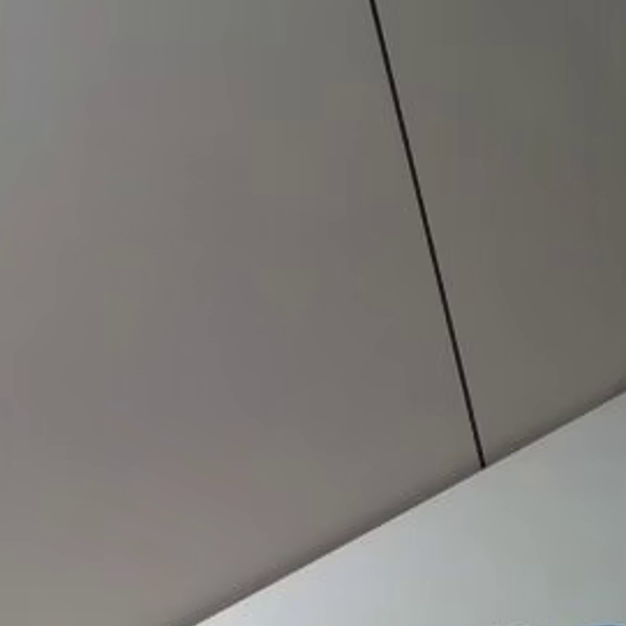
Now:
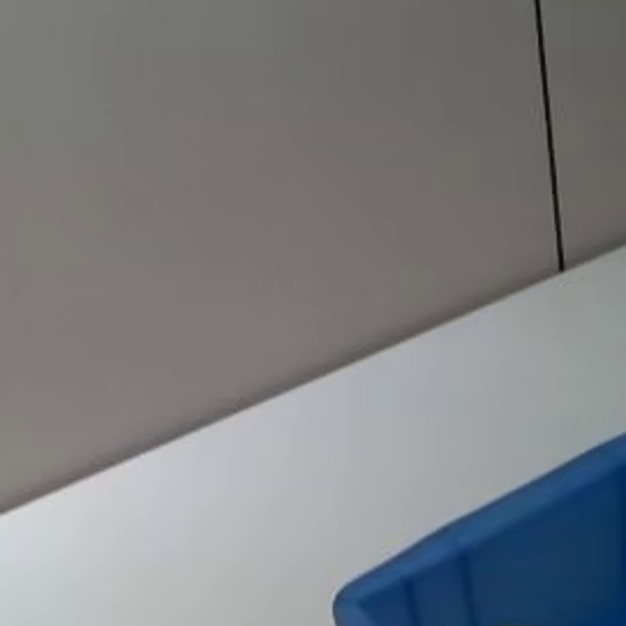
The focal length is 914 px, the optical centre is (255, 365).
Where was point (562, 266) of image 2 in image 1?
[483, 461]
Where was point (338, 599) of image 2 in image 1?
out of view
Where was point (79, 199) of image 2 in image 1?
out of view
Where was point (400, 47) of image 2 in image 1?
[296, 276]
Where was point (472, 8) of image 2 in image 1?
[361, 235]
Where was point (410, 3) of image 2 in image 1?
[300, 236]
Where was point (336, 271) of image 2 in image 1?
[252, 492]
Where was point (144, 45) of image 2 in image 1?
[44, 295]
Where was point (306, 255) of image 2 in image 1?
[220, 479]
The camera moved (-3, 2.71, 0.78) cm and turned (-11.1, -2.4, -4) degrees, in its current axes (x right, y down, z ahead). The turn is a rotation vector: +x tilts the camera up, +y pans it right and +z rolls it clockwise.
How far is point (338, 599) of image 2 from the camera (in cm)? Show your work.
In image 1: out of view, so can't triangulate
Estimated depth ≈ 30.6 cm
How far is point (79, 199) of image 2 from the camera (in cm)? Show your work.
In image 1: out of view, so can't triangulate
Estimated depth ≈ 48.9 cm
